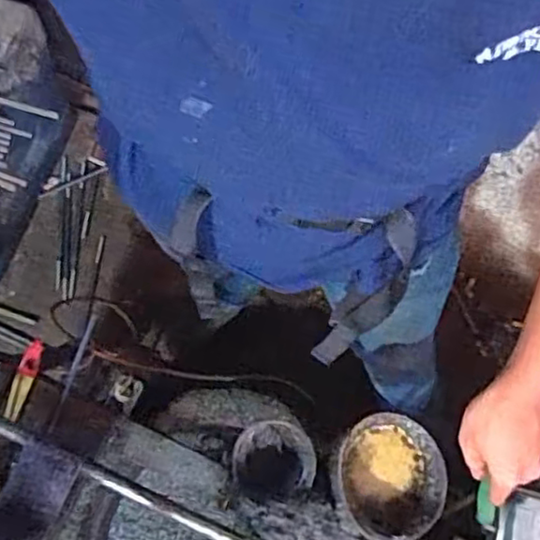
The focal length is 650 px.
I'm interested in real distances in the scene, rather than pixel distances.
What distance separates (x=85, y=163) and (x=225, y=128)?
3.837ft

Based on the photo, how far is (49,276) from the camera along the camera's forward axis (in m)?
1.38

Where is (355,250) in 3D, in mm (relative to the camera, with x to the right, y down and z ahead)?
(67, -15, 512)

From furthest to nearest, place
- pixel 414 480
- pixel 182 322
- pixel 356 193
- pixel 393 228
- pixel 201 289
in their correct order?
pixel 182 322
pixel 414 480
pixel 201 289
pixel 393 228
pixel 356 193

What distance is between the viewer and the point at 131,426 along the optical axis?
2.379 ft

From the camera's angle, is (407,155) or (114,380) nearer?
(407,155)

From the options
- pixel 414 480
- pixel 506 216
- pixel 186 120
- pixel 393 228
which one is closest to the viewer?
pixel 186 120

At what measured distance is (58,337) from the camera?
4.416ft

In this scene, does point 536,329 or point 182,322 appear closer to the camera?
point 536,329

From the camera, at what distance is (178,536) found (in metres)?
1.15

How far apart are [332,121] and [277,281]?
0.794 ft

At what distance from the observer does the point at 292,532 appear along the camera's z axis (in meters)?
0.63

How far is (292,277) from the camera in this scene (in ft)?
1.82

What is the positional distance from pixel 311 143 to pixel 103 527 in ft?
3.23

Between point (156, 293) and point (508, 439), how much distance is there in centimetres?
95.0

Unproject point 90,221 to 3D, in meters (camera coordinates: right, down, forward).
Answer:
(-0.398, -0.107, 1.432)

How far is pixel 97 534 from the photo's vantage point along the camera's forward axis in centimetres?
111.4

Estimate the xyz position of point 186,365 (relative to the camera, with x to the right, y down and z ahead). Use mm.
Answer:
(-172, 194, 1337)

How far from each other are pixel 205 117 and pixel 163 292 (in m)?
1.08

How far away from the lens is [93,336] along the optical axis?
4.391ft

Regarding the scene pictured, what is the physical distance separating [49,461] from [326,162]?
410 mm

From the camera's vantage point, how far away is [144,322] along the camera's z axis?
1372 mm

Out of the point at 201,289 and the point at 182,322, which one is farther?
the point at 182,322
